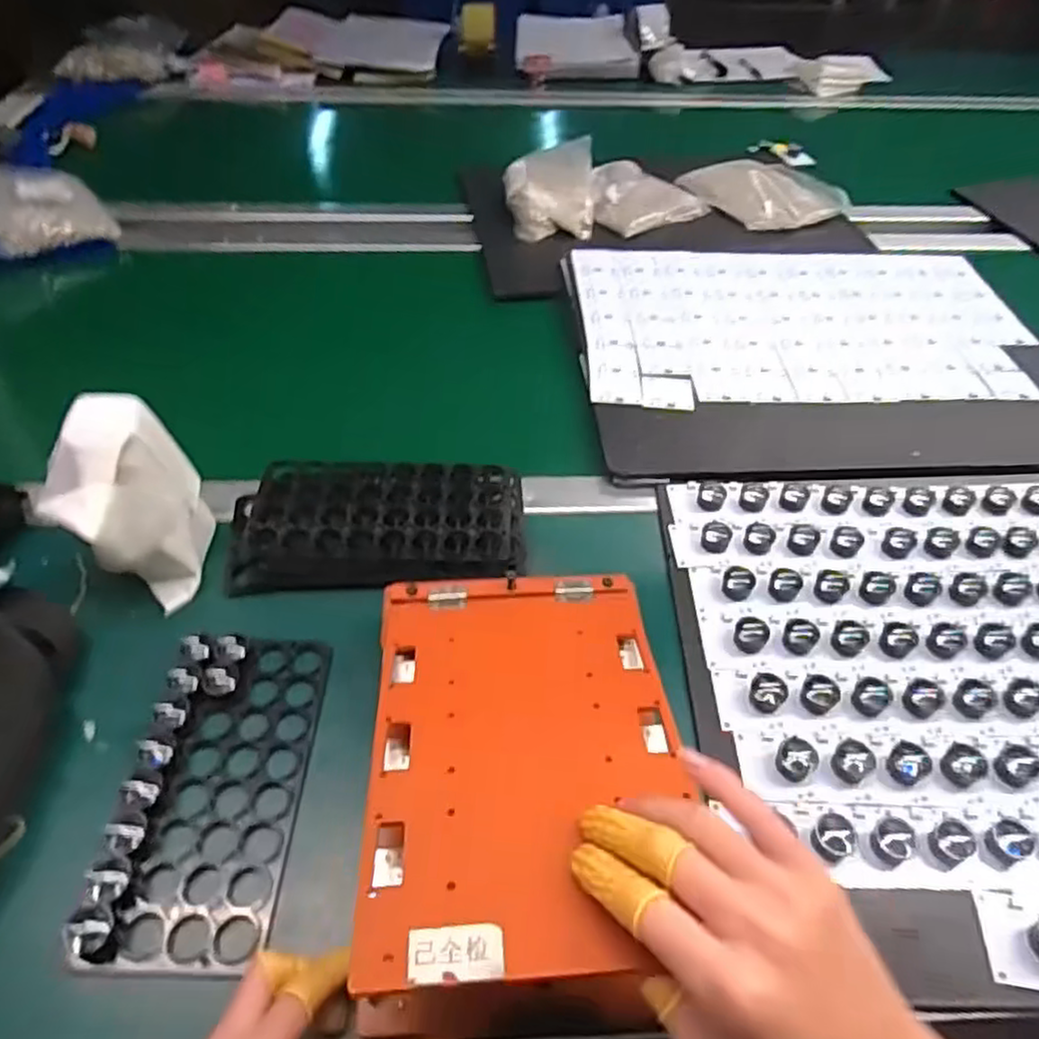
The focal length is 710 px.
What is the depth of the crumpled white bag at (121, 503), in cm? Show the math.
Edge pixels: (55, 440), (209, 548)
Real size ≈ 13.0 cm
Apparent size = √((209 − 55)² + (548 − 440)²) = 188 px
Distance from the camera = focal length × real size ÷ apparent size = 710 × 13.0 ÷ 188 = 49.1 cm
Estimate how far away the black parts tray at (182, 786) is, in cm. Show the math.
Edge pixels: (235, 633), (159, 973)
Real size ≈ 20.6 cm
Apparent size = √((235 − 159)² + (973 − 633)²) = 348 px
Distance from the camera = focal length × real size ÷ apparent size = 710 × 20.6 ÷ 348 = 42.0 cm
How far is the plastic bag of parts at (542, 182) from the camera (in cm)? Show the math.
Edge pixels: (583, 136), (583, 240)
Real size ≈ 13.5 cm
Apparent size = 240 − 136 = 104 px
Distance from the camera = focal length × real size ÷ apparent size = 710 × 13.5 ÷ 104 = 92.2 cm
